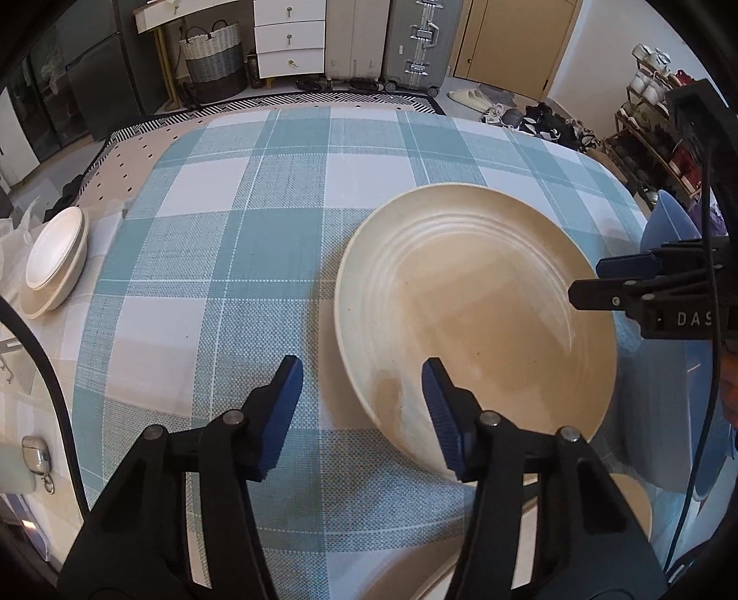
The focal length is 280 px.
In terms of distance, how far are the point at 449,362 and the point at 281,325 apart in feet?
0.393

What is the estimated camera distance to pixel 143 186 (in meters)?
0.255

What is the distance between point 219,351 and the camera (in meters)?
0.179

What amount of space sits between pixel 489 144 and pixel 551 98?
3.010 meters

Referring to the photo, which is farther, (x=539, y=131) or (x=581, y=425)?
(x=539, y=131)

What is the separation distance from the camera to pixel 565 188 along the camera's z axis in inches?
12.53

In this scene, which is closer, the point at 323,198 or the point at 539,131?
the point at 323,198

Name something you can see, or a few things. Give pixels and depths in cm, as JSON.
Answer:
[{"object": "counter", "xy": [258, 240], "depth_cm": 22.6}, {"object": "large cream plate", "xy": [475, 333], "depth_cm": 19.7}]

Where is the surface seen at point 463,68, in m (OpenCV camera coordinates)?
(0.934, -2.028, 1.894)

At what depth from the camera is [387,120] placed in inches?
13.36

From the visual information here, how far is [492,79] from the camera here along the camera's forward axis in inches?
76.61

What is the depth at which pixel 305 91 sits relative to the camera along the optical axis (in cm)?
154.1

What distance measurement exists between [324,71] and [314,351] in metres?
1.961

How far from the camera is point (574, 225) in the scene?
0.279 metres

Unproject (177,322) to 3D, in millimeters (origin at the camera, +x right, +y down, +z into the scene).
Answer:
(-142, 26, 185)

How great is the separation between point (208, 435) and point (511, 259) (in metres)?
0.249

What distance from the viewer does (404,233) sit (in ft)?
0.715
